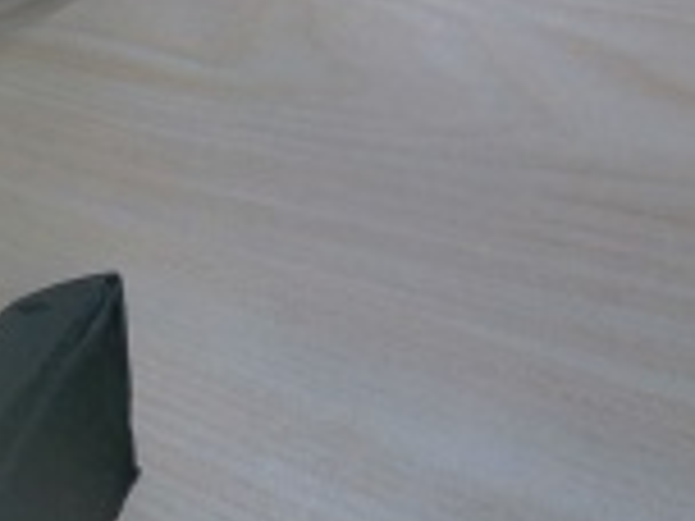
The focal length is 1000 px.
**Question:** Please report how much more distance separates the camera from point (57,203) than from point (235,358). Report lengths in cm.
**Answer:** 3.3 cm

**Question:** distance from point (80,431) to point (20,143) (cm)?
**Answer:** 14.1 cm

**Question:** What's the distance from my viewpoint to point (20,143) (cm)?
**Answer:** 21.3 cm

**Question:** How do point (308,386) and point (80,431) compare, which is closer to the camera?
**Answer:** Point (80,431)

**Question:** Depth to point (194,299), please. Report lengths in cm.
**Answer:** 17.6 cm

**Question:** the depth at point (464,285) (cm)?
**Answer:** 16.5 cm

